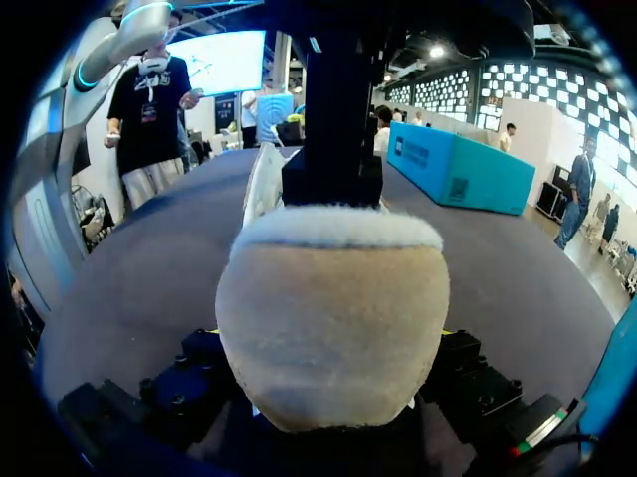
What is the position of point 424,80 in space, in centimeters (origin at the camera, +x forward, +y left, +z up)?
(470.4, -295.9, 525.1)

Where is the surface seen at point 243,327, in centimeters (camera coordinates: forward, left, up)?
(4.7, 2.3, -2.1)

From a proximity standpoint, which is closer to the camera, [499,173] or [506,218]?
[499,173]

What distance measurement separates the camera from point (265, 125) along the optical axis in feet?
8.185

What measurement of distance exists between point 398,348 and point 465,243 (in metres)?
0.269

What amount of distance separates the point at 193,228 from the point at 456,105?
6.723 m

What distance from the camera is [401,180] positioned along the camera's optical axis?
0.475m

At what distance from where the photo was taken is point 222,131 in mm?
3453

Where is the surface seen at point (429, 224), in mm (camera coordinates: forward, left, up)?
(292, -147, 31)

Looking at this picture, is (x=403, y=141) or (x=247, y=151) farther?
(x=247, y=151)

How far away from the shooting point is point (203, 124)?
3246 mm

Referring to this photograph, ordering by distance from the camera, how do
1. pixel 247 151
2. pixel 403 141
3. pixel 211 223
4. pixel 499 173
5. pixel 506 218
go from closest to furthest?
pixel 211 223 → pixel 499 173 → pixel 506 218 → pixel 403 141 → pixel 247 151

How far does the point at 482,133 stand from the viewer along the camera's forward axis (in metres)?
3.900

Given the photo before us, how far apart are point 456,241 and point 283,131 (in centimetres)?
261.0

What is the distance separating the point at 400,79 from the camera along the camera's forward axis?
16.769 ft

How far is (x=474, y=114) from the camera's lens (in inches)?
151.40

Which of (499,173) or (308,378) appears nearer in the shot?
(308,378)

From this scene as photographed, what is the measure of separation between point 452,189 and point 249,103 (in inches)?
133.85

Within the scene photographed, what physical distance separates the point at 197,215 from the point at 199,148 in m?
3.395

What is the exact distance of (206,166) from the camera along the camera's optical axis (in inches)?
22.19

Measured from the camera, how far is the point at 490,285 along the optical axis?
185 mm

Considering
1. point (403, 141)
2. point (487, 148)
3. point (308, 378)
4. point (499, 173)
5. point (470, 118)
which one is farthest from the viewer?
point (470, 118)

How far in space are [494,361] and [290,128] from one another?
2.714 m
